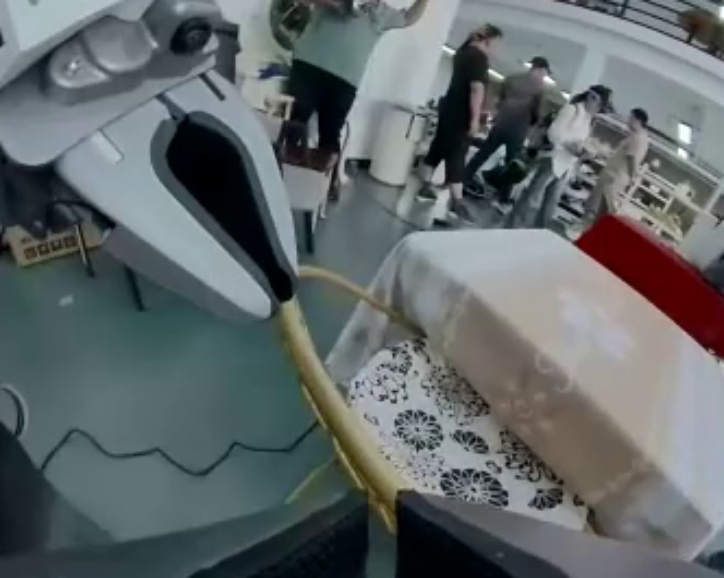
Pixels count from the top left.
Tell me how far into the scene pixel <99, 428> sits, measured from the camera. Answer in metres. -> Approximately 0.71 metres
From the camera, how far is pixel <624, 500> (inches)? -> Approximately 11 inches
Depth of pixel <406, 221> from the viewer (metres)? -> Approximately 2.50 metres
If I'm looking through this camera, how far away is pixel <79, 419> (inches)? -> Approximately 28 inches
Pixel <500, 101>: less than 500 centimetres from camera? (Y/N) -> Y
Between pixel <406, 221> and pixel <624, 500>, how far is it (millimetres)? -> Approximately 2351 millimetres
